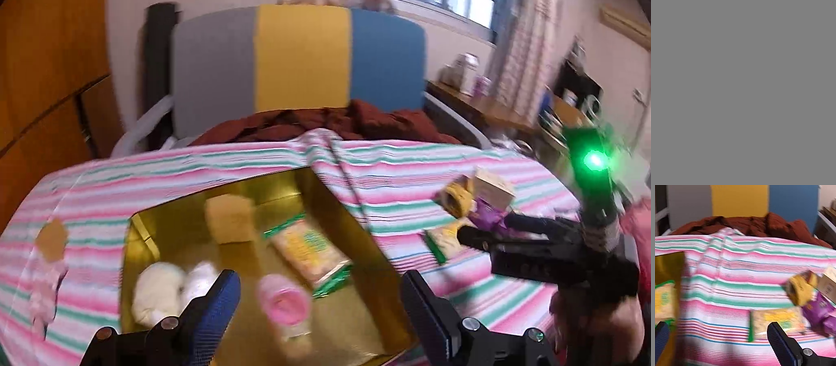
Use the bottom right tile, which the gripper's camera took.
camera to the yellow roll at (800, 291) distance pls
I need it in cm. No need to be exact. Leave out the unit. 26
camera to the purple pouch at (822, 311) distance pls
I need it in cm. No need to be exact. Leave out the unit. 23
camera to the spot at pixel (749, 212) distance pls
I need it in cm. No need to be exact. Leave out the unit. 84
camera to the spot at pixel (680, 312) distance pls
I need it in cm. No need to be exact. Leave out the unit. 19
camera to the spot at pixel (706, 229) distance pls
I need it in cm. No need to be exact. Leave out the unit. 61
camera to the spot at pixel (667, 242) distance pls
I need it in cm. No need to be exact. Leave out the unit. 41
